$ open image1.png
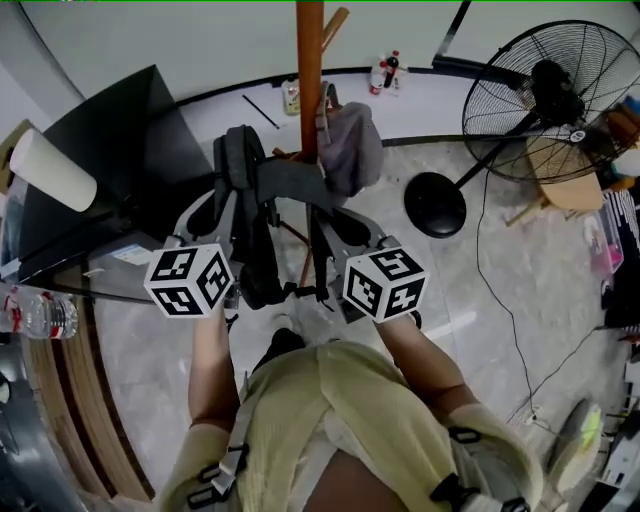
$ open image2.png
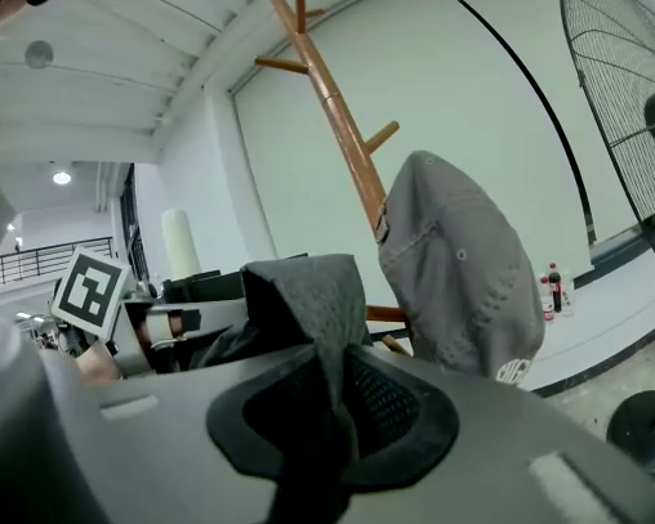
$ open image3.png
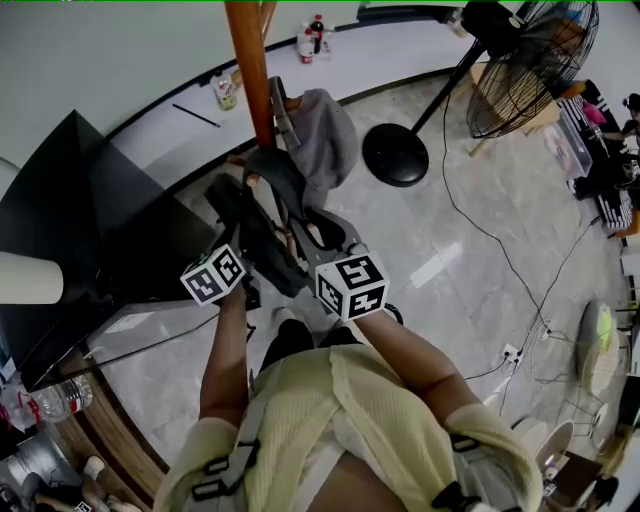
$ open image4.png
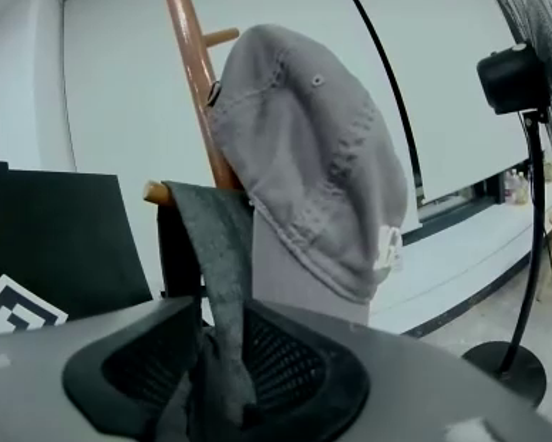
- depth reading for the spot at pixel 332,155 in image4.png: 11 cm
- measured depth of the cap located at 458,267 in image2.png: 11 cm
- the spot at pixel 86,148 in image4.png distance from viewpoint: 80 cm
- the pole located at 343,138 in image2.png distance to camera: 22 cm
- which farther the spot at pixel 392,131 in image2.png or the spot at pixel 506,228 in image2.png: the spot at pixel 392,131 in image2.png
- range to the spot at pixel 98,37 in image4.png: 67 cm
